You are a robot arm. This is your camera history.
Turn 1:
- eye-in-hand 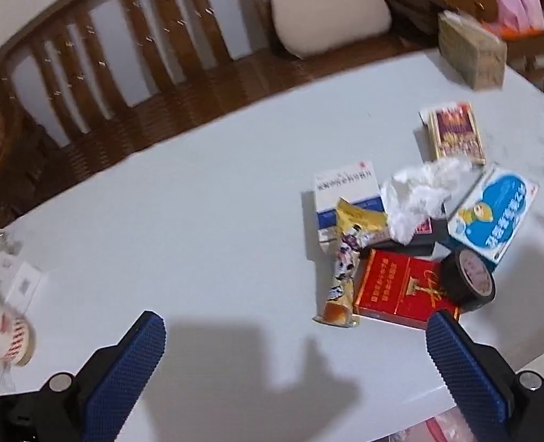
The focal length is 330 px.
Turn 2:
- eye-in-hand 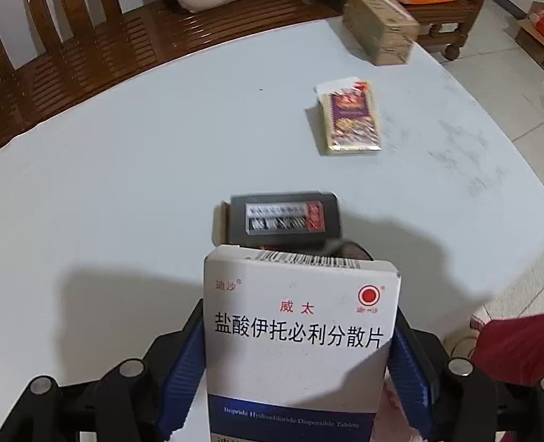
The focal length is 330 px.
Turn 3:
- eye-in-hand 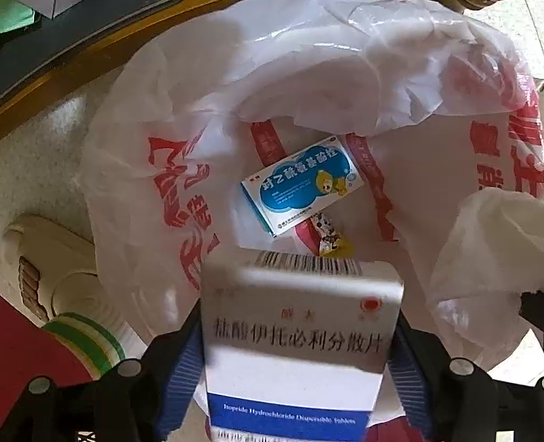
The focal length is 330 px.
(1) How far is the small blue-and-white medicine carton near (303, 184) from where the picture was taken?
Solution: Approximately 30.4 centimetres
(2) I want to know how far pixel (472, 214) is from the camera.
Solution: Approximately 9.8 centimetres
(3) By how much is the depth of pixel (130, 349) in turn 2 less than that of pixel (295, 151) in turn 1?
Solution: 14.3 centimetres
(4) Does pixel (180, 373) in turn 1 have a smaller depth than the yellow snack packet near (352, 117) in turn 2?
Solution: Yes
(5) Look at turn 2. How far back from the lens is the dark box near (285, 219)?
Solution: Approximately 28.5 centimetres
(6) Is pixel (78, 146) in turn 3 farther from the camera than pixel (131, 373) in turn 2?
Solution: Yes
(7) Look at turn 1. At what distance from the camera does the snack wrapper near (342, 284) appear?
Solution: Approximately 24.3 centimetres
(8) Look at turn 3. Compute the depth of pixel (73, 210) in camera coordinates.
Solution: Approximately 33.7 centimetres
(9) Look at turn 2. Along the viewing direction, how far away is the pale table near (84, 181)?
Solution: Approximately 34.1 centimetres
